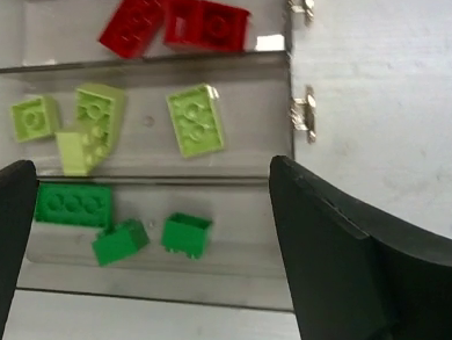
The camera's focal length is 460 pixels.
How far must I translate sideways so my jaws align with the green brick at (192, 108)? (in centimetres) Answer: right 2.4 centimetres
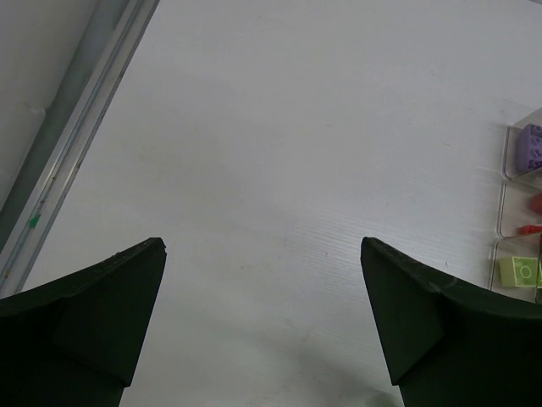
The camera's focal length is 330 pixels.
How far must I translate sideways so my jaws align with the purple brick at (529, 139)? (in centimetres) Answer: right 32.1 centimetres
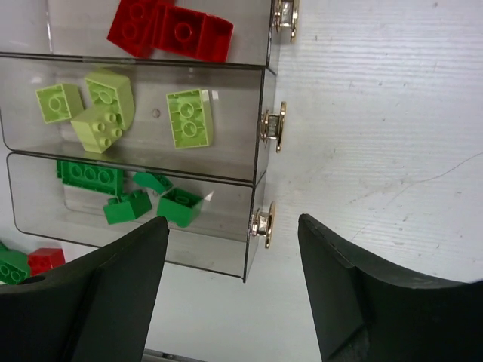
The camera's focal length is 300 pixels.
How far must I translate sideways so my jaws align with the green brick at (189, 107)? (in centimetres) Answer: left 4.0 centimetres
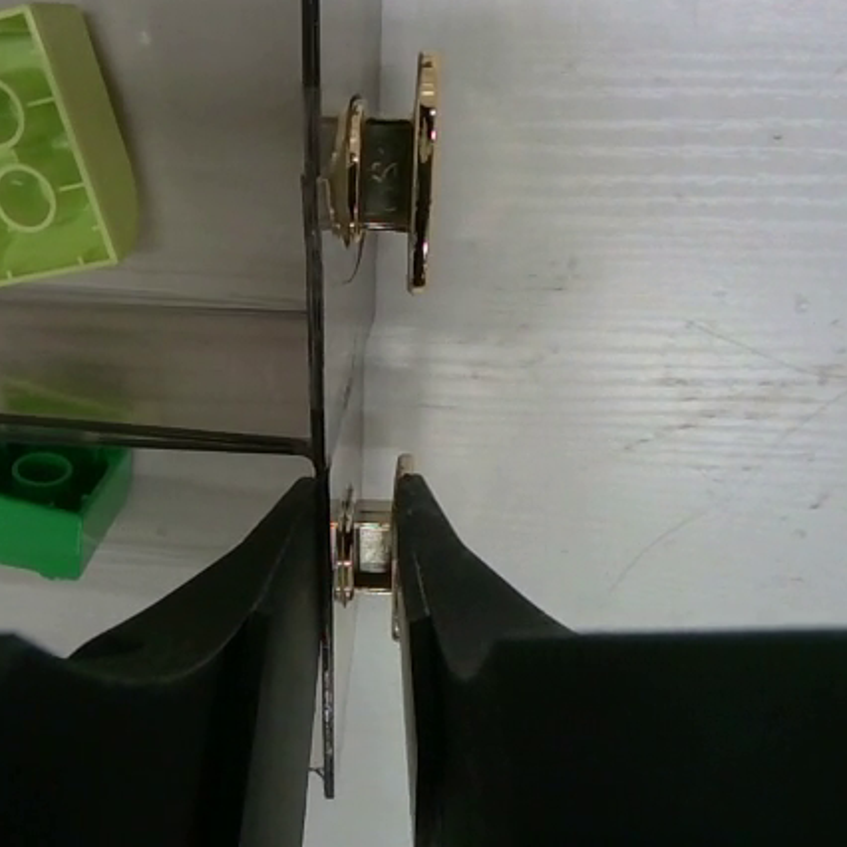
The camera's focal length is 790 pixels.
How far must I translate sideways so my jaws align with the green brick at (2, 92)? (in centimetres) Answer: left 6.7 centimetres
